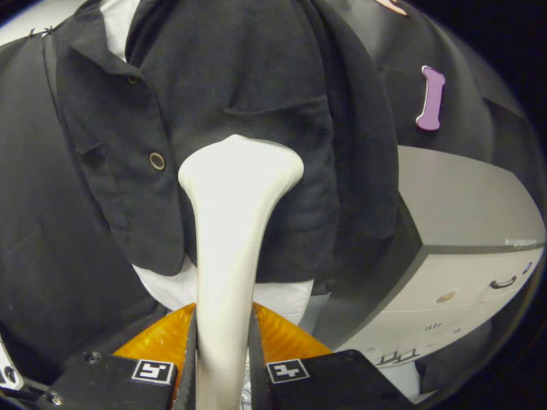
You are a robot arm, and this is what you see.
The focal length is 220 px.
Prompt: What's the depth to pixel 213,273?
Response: The distance from the camera to pixel 213,273 is 116 mm.

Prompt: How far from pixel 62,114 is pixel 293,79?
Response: The 3D distance between pixel 293,79 and pixel 62,114 comes to 359 mm.

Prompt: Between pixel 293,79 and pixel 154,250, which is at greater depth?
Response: When pixel 293,79 and pixel 154,250 are compared by camera distance, the farther is pixel 154,250.

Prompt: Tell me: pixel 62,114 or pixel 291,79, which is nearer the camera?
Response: Looking at pixel 62,114 and pixel 291,79, the camera sits closer to pixel 291,79.

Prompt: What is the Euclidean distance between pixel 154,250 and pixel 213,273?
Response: Pixel 213,273 lies at a distance from pixel 154,250 of about 198 mm.

